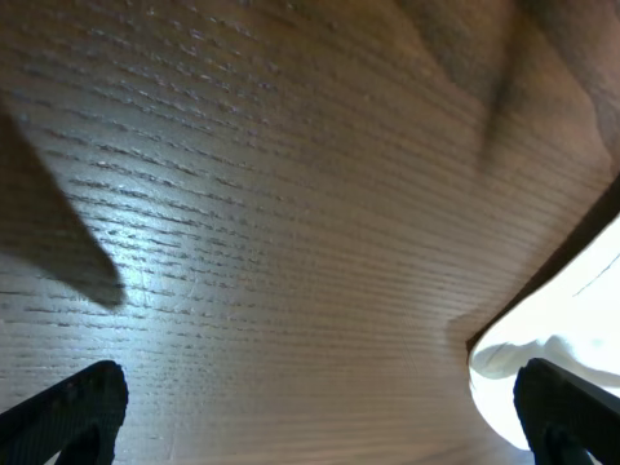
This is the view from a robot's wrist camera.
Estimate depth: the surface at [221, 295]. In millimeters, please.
Approx. 114 mm

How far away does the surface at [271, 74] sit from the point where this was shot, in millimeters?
Approx. 81 mm

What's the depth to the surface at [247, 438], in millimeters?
Approx. 167 mm

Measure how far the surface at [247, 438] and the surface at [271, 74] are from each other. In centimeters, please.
Approx. 14.3 cm

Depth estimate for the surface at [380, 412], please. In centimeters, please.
Approx. 19.5 cm

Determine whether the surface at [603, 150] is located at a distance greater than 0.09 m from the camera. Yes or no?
Yes

